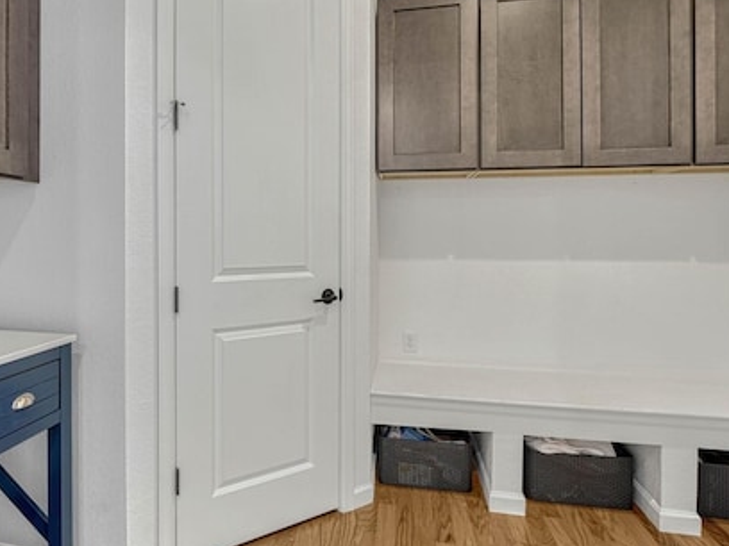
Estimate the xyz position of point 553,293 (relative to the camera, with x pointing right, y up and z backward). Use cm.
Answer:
(96, -10, -305)

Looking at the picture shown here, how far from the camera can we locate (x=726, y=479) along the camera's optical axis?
252 cm

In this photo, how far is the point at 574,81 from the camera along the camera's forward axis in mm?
2589

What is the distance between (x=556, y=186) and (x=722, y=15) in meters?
0.96

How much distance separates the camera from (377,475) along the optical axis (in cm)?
272

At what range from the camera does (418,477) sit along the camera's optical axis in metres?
2.68

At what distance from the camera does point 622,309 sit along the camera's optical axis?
3.02 metres

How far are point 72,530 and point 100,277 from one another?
0.83 m

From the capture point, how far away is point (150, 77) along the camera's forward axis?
1.74 m

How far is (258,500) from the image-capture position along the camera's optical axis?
2.12 meters

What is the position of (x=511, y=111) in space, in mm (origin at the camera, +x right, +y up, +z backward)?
(662, 746, -2629)

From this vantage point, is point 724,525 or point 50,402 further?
point 724,525

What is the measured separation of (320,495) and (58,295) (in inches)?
51.8

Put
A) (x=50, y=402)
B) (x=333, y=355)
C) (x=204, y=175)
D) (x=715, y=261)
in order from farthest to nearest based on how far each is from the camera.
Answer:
(x=715, y=261)
(x=333, y=355)
(x=204, y=175)
(x=50, y=402)

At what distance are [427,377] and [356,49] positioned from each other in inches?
61.0

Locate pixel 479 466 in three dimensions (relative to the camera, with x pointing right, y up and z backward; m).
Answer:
(0.53, -0.92, -2.78)

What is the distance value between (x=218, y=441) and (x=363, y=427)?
2.23ft

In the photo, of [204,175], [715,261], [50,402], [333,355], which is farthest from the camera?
[715,261]

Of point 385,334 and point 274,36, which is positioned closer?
point 274,36

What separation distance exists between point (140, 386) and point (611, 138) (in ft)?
7.32

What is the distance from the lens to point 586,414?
95.9 inches

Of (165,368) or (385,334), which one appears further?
(385,334)

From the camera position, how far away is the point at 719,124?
2.55 m
